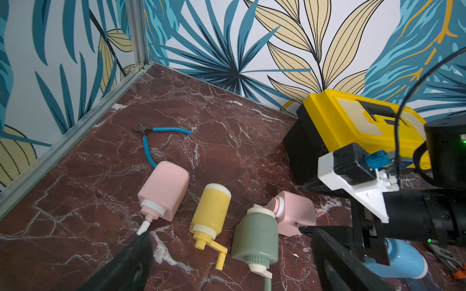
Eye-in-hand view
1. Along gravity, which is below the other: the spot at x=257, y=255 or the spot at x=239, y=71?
The spot at x=239, y=71
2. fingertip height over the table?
0.225 meters
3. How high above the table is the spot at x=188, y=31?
0.107 meters
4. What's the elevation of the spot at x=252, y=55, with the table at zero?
0.116 meters
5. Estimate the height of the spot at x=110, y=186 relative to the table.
0.000 meters
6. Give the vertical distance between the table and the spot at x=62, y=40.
0.109 meters
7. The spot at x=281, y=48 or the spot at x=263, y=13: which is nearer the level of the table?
The spot at x=281, y=48
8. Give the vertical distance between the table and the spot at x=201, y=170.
0.000 meters
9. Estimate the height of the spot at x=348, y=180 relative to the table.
0.209 meters
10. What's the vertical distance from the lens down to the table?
0.327 meters
